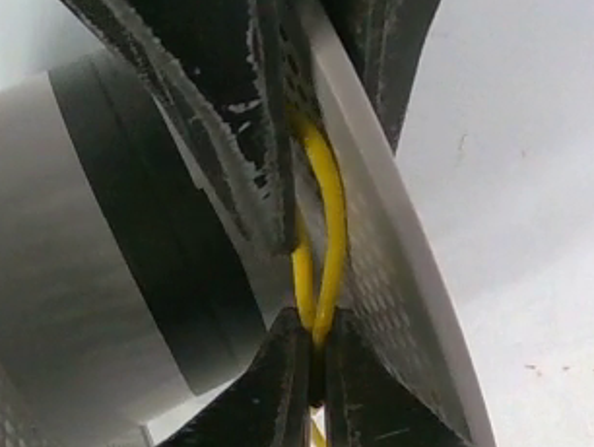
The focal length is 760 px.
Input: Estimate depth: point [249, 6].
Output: 75 mm.
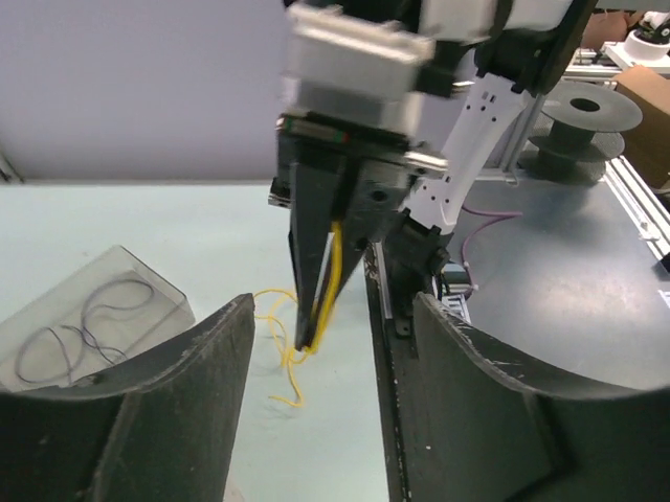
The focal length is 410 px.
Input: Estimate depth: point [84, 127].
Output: 768 mm.
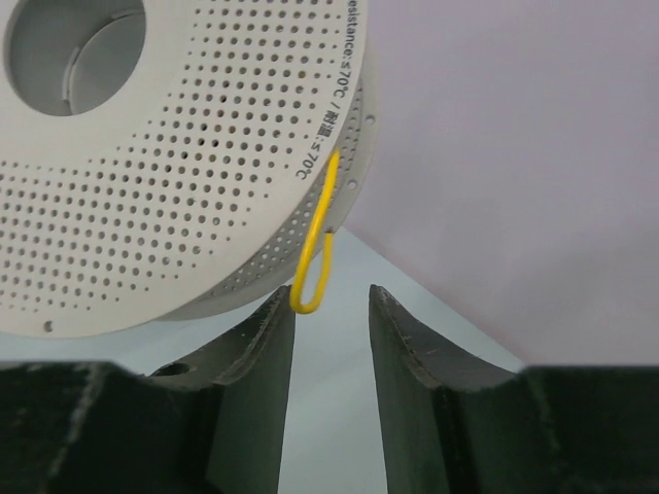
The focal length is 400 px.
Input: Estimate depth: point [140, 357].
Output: 545 mm.
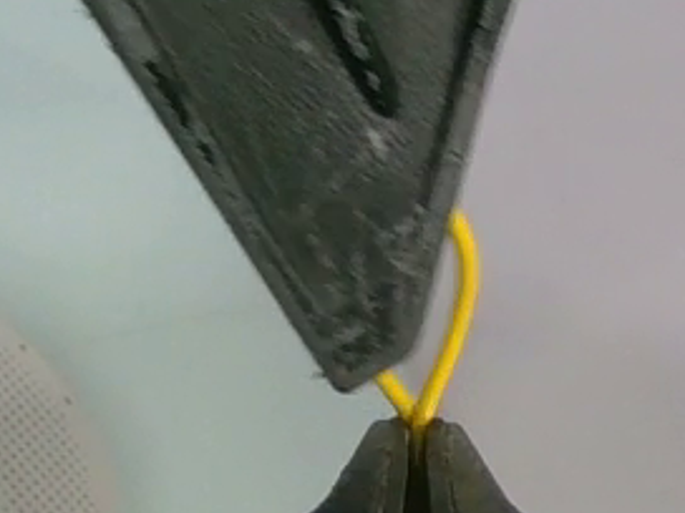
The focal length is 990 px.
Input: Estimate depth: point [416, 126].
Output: 117 mm.
